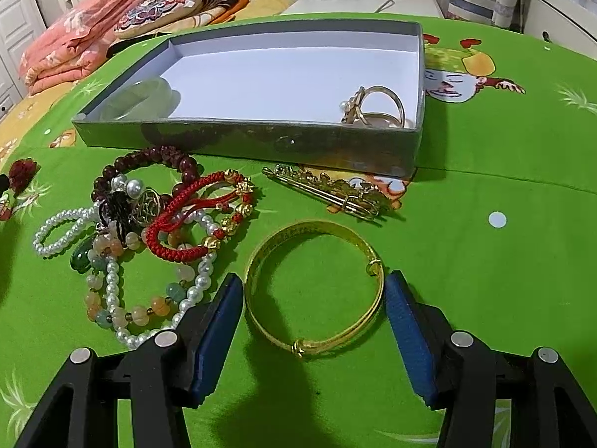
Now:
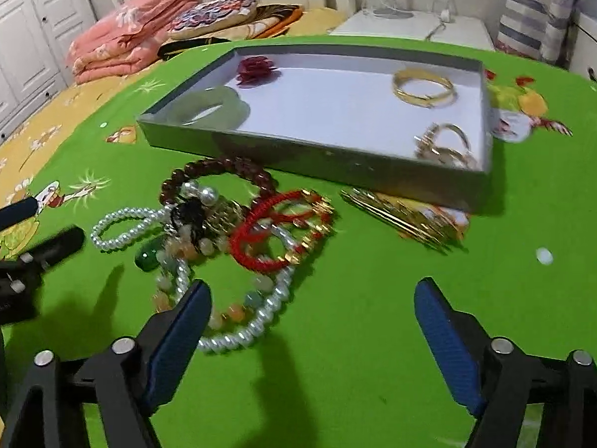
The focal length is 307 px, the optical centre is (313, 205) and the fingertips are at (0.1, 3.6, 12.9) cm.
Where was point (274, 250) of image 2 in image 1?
[196, 237]
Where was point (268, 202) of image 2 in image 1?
[189, 188]
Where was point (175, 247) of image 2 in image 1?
[103, 244]
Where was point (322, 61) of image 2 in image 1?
[256, 41]
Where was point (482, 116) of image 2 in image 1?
[418, 77]
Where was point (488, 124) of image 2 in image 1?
[423, 84]
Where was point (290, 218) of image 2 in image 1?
[213, 202]
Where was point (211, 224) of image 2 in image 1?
[136, 216]
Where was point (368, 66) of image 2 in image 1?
[301, 40]
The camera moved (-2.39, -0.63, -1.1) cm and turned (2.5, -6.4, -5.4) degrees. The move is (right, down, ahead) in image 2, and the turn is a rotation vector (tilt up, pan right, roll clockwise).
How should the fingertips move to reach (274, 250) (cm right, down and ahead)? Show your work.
In image 1: (196, 237)
Lens distortion: too large to triangulate
Estimated depth ≈ 16.9 cm
Right of the camera = (x - centre x) * depth / focal length = (274 - 313) * 16.9 / 307 = -2.1 cm
Down from the camera = (y - centre y) * depth / focal length = (250 - 205) * 16.9 / 307 = 2.5 cm
From the fingertips = (right, down, depth) - fingertips = (-2.1, 2.5, 16.9) - (0.1, 3.6, 12.9) = (-2.2, -1.1, 4.0) cm
If I closed now, would that point be between the fingertips? no
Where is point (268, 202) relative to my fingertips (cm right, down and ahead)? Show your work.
In image 1: (189, 188)
Lens distortion: too large to triangulate
Estimated depth ≈ 18.2 cm
Right of the camera = (x - centre x) * depth / focal length = (268 - 313) * 18.2 / 307 = -2.7 cm
Down from the camera = (y - centre y) * depth / focal length = (202 - 205) * 18.2 / 307 = -0.2 cm
From the fingertips = (right, down, depth) - fingertips = (-2.7, -0.2, 18.2) - (0.1, 3.6, 12.9) = (-2.8, -3.8, 5.3) cm
If I closed now, would that point be between the fingertips? no
